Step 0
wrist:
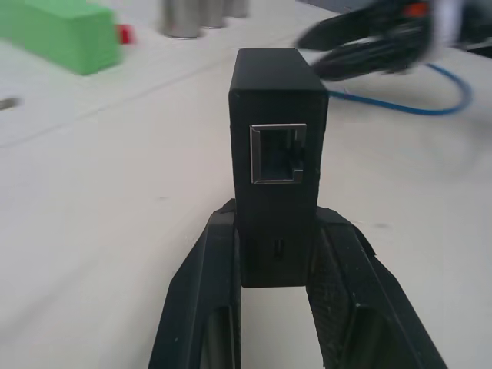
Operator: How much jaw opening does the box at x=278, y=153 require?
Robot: 21 mm
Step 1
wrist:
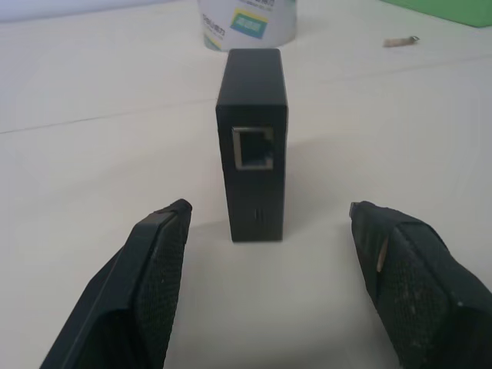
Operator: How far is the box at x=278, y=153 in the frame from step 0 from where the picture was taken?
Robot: 71 mm
